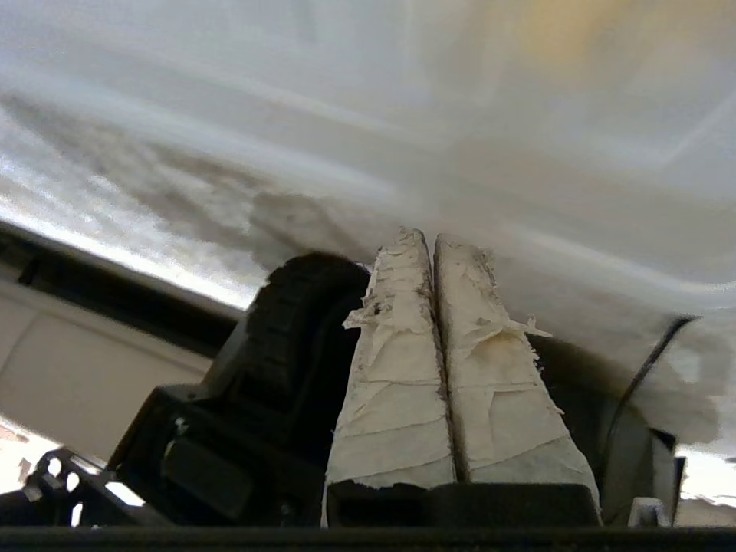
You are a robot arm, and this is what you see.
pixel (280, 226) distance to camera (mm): 413
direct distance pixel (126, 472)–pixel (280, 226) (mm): 242
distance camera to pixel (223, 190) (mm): 374
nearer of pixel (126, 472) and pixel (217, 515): pixel (217, 515)
